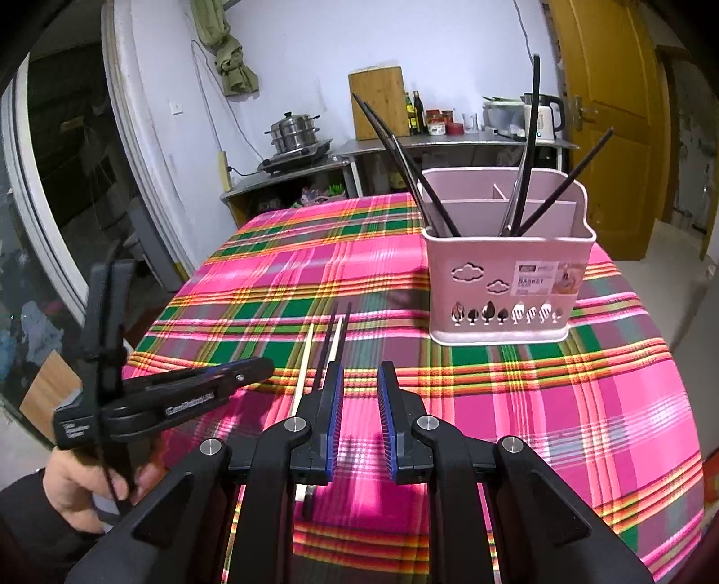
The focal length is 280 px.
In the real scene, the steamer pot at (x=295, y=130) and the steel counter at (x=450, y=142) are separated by 77 cm, point to point.
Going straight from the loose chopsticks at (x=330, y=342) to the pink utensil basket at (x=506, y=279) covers 18 cm.
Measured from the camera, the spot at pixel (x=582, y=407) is 16 cm away.
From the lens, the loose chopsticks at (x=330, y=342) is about 28 cm away.
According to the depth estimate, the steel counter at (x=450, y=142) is 102 cm from the camera.
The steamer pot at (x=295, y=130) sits 120 cm from the camera.
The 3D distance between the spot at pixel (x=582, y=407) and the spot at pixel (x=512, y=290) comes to 12 cm.
